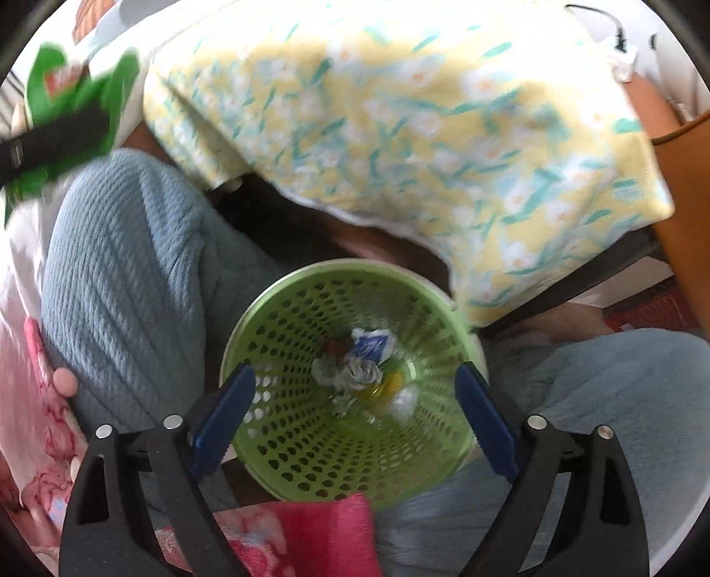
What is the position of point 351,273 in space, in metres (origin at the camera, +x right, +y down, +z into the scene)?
(-0.003, -0.019, 0.275)

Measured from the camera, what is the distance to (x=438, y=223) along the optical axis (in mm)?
212

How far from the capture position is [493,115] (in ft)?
0.313

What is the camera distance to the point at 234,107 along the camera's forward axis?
0.181 metres

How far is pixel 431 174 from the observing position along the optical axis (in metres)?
0.162

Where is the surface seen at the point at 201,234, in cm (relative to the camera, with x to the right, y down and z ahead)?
(-13.2, -5.0, 20.6)

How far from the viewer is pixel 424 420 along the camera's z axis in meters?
0.368

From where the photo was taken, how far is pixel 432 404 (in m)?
0.362

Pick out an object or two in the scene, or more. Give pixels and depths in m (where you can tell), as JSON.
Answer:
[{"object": "basket", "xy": [311, 440], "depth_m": 0.361}, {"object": "green wrapper", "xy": [111, 88]}]

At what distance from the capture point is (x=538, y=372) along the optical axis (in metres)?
0.161

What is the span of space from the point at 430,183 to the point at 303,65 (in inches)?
4.55

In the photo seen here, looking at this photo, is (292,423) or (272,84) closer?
(272,84)

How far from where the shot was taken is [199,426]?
6.5 centimetres

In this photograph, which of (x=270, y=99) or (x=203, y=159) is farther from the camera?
(x=203, y=159)

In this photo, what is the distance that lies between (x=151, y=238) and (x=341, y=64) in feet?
0.626

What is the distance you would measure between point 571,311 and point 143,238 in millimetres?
725

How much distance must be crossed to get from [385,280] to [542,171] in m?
0.188

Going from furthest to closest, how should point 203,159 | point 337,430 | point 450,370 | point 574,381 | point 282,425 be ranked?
point 337,430, point 282,425, point 450,370, point 203,159, point 574,381
